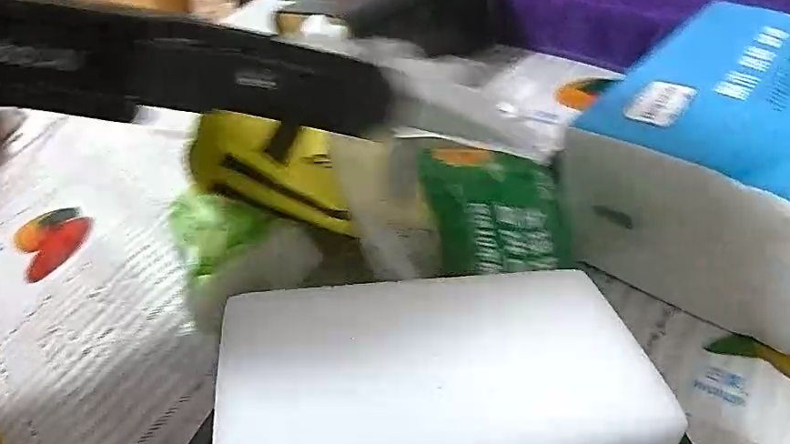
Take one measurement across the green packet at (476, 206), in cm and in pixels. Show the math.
True size ≈ 4.4 cm
Edge pixels: (430, 217), (557, 189)
Size in the image = sqrt((557 - 430)^2 + (217 - 189)^2) = 130 px
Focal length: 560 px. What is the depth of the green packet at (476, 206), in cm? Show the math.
Distance from the camera = focal length * true size / size in the image = 560 * 4.4 / 130 = 19.0 cm
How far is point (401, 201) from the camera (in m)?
0.190
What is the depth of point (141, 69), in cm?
8.3
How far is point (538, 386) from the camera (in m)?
0.092
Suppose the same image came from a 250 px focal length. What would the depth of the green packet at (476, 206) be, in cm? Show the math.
Distance from the camera = focal length * true size / size in the image = 250 * 4.4 / 130 = 8.5 cm
